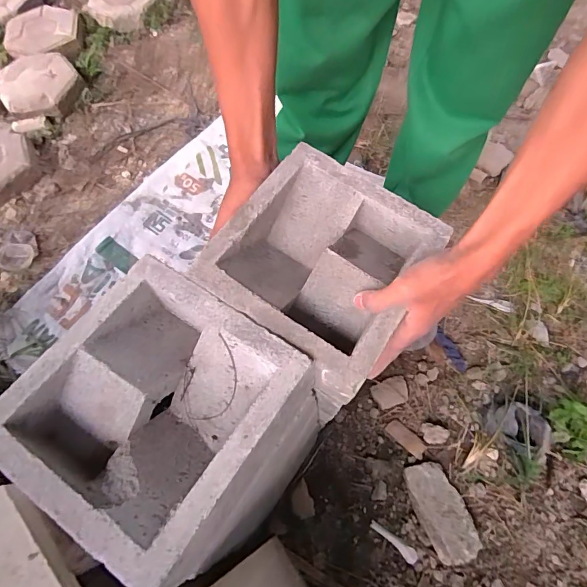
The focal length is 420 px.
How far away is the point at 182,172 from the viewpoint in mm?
1075

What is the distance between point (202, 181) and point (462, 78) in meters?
0.691

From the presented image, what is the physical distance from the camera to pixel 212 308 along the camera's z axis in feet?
1.291

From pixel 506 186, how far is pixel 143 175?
0.956m

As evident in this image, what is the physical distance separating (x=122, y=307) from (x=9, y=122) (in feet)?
3.277

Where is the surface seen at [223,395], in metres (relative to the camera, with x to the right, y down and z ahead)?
(-0.062, 0.091, 0.394)

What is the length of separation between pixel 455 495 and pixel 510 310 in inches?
15.15

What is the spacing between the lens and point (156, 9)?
1.265m

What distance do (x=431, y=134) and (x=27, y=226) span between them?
911 millimetres

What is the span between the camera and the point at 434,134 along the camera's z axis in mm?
614

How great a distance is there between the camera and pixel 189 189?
3.453ft

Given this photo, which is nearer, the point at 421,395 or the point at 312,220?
the point at 312,220

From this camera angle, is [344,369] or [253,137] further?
[253,137]

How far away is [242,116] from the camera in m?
0.416

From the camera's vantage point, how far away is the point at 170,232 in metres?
1.007

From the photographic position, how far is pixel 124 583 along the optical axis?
0.309 metres

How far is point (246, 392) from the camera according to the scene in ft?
1.259

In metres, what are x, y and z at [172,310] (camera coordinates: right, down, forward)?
(-0.125, 0.016, 0.458)

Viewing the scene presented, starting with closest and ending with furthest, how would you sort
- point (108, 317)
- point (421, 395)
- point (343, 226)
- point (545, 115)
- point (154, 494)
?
point (545, 115) → point (154, 494) → point (108, 317) → point (343, 226) → point (421, 395)

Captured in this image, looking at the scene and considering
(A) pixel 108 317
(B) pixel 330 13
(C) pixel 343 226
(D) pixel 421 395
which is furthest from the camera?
(D) pixel 421 395

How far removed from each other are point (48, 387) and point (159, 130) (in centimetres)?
93.2

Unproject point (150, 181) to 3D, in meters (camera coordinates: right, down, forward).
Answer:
(-0.351, -0.280, 1.070)

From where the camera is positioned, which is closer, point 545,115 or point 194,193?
point 545,115
